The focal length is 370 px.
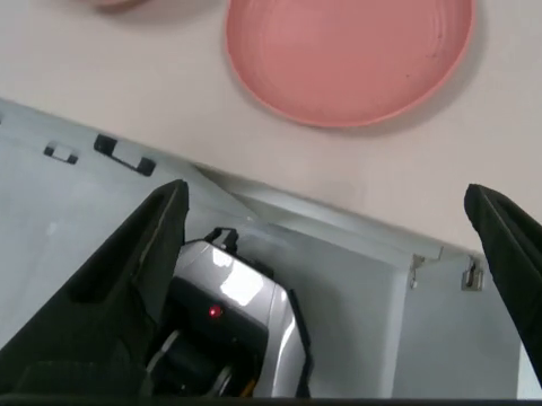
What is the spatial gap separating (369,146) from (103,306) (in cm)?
22.3

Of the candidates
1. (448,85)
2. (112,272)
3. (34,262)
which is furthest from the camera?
(34,262)

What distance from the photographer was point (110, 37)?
335 mm

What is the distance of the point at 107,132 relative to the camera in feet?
1.021

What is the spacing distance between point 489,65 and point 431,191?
0.110 metres

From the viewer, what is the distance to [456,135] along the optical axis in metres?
0.254

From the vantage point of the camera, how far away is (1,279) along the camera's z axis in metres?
1.275

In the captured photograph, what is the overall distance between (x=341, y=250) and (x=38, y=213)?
3.254 ft

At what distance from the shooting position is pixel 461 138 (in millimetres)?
253

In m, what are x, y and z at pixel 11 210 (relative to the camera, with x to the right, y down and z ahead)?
(-0.858, 0.024, 1.305)

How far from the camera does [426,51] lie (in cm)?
26.6

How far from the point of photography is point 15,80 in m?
0.343

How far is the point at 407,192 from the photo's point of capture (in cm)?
25.1

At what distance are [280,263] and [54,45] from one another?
77.6 centimetres

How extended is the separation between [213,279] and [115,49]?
66.8 cm

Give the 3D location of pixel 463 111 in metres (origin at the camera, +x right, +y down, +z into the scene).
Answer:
(0.140, -0.067, 0.258)

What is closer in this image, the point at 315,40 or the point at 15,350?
the point at 15,350

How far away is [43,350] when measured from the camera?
0.226 ft

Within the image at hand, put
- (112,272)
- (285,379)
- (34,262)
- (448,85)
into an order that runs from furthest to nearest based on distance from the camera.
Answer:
1. (34,262)
2. (285,379)
3. (448,85)
4. (112,272)

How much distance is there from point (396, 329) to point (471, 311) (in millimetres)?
620

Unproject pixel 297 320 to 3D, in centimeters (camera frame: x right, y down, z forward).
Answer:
(6.3, 27.2, 85.6)

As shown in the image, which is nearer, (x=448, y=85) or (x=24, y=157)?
(x=448, y=85)
